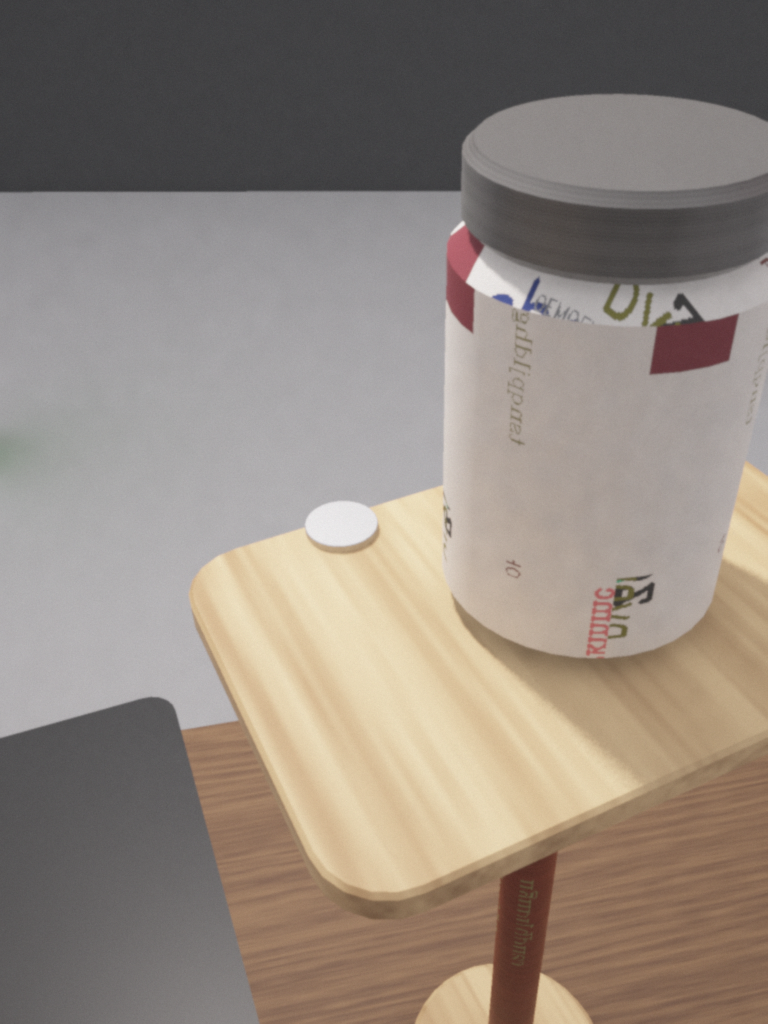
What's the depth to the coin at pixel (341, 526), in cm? 24.4
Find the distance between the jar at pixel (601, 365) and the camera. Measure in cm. 16.1
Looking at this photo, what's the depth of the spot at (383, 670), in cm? 20.8
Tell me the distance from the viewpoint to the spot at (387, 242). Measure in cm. 306.0
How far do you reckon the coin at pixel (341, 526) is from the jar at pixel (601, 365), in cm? 9.9
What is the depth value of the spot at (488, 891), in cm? 42.4
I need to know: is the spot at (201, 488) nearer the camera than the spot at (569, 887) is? nope
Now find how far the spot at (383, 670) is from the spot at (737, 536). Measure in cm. 9.6
